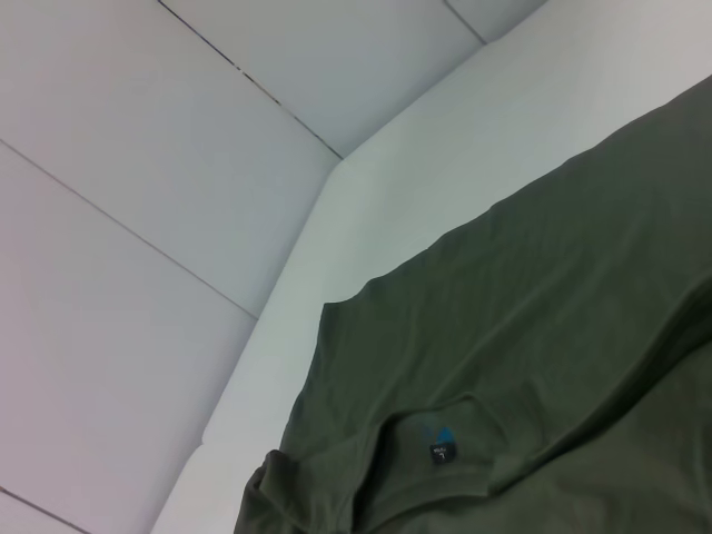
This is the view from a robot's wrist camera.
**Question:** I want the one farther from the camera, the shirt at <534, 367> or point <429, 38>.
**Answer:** point <429, 38>

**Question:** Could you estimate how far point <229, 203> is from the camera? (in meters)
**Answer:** ~1.093 meters

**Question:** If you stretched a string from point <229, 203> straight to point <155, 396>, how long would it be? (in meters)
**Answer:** ~0.336 meters

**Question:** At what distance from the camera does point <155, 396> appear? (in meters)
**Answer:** ~0.920 meters

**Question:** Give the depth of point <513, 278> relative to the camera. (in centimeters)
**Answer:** ~55.5 centimeters

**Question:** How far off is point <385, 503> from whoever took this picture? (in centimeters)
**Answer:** ~49.9 centimeters

